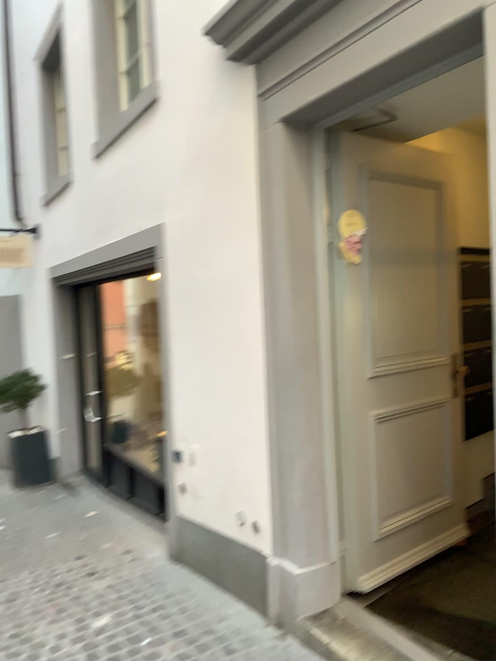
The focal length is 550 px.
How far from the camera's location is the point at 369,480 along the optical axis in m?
2.77

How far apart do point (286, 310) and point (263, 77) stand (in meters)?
1.11

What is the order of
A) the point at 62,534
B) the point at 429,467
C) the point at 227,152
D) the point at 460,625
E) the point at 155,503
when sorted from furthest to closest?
1. the point at 155,503
2. the point at 62,534
3. the point at 429,467
4. the point at 227,152
5. the point at 460,625

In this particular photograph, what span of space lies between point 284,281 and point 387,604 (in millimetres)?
1653

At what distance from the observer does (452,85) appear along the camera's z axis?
230cm

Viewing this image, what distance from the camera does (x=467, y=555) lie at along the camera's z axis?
3166 millimetres

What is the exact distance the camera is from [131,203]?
4.18 m

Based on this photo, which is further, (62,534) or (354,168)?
(62,534)

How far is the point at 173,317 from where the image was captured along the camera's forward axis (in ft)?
11.7

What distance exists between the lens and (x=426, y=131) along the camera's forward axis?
290 cm

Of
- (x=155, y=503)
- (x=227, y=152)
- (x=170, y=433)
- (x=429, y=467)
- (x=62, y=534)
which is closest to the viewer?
(x=227, y=152)

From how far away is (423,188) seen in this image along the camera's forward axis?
3.06 meters

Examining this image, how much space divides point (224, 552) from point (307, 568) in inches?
28.7

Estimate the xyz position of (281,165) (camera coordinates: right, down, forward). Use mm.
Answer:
(160, -730, 2541)

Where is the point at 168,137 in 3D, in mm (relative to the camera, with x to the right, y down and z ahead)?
(-502, -1186, 3498)

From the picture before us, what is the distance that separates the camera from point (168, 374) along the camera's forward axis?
372 centimetres

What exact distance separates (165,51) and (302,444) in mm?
2544

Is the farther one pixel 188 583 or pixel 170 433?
pixel 170 433

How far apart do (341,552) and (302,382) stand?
0.89m

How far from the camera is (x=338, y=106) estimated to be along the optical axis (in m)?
2.31

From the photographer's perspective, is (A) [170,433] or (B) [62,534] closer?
(A) [170,433]

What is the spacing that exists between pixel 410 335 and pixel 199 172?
1.50 m

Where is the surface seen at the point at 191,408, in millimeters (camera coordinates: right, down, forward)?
(-352, 535, 3471)
